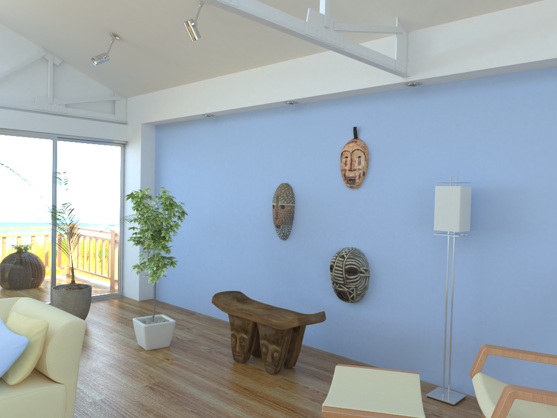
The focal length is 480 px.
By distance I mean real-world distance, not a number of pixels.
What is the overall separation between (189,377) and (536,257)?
253 cm

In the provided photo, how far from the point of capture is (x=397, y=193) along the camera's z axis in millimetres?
3742

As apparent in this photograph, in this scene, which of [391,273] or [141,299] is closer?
[391,273]

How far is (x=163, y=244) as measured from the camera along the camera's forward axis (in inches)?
162

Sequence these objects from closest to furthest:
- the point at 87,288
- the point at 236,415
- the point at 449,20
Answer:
1. the point at 236,415
2. the point at 449,20
3. the point at 87,288

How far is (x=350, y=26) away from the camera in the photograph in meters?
2.93

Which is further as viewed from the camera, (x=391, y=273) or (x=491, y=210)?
(x=391, y=273)

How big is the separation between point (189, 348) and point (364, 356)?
59.9 inches

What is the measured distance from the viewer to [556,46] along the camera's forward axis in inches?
110

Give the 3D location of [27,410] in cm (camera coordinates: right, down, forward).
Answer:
(-128, 102, 245)

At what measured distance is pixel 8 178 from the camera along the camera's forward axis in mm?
5223

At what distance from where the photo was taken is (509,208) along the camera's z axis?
10.4 feet

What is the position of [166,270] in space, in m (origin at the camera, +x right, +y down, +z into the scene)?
(-1.38, 0.75, 5.94)

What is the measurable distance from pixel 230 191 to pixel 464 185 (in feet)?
8.18

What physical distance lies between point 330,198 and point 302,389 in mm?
1608

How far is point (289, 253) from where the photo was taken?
4.53 metres

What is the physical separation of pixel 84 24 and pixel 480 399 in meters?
4.56

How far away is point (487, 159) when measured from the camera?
327cm

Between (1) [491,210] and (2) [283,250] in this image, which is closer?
(1) [491,210]

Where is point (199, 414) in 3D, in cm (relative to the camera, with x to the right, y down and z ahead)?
(-49, 127, 298)

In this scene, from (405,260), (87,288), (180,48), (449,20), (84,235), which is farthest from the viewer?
(84,235)

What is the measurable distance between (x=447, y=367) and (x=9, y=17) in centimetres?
526

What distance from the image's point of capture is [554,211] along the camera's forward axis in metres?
3.00
